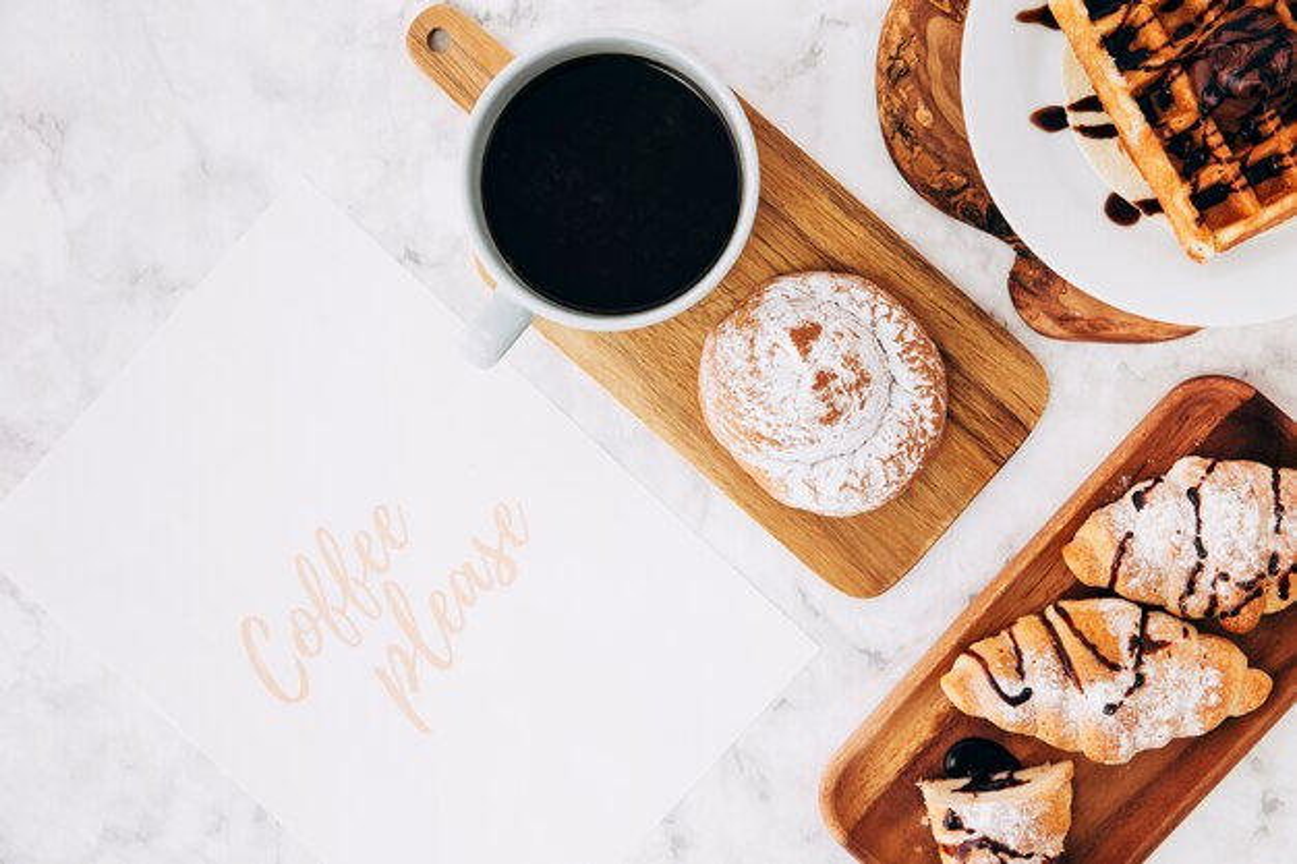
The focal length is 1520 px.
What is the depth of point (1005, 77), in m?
0.45
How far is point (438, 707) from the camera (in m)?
0.52
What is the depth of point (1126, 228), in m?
0.46
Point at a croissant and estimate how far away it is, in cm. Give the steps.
Location: (1103, 680)
Edges: (945, 676), (1269, 684)
Span in the image = sqrt((1269 - 945)^2 + (684 - 676)^2) = 324 px
Physical span: about 10.3 cm
Depth = focal length * physical span / span in the image = 1520 * 10.3 / 324 = 48.3 cm
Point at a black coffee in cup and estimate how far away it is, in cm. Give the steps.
Location: (610, 185)
Edges: (508, 104), (711, 266)
Span in the image = sqrt((711 - 508)^2 + (266 - 104)^2) = 260 px
Physical span: about 7.7 cm
Depth = focal length * physical span / span in the image = 1520 * 7.7 / 260 = 45.0 cm
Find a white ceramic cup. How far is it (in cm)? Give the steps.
Location: (510, 289)
Edges: (465, 351), (688, 56)
Span in the image = sqrt((688 - 465)^2 + (351 - 56)^2) = 370 px
Physical span: about 10.6 cm
Depth = focal length * physical span / span in the image = 1520 * 10.6 / 370 = 43.5 cm
